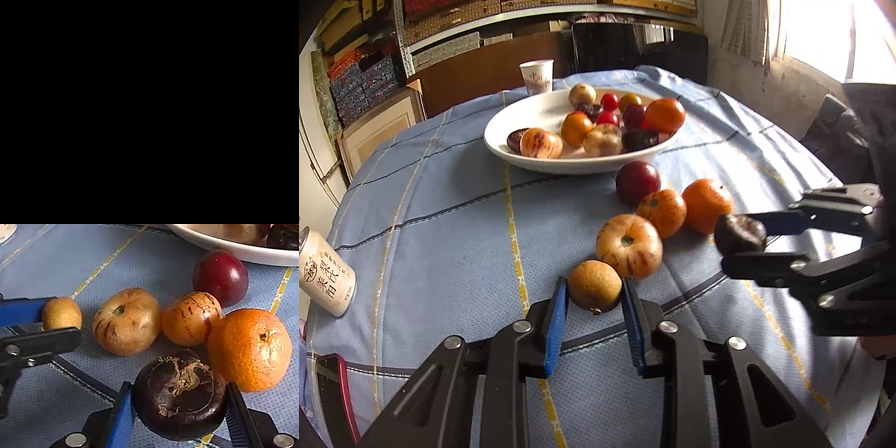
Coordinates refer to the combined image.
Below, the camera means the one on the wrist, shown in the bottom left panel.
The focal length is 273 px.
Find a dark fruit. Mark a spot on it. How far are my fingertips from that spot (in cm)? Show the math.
Where the fingertips would meet: pixel (183, 395), depth ≈ 12.9 cm
Dark fruit: pixel (180, 400), depth ≈ 10.6 cm
Forward = object depth - fingertip depth = 10.6 - 12.9 = -2.3 cm
Right of the fingertips ≈ -0.1 cm
Down from the fingertips ≈ -0.5 cm
Total distance = √(forward² + right² + down²) = √((-2.3)² + (-0.1)² + (-0.5)²) = 2.4 cm
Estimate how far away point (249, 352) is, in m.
0.130
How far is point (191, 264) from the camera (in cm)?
23.3
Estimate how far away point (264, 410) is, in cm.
14.8
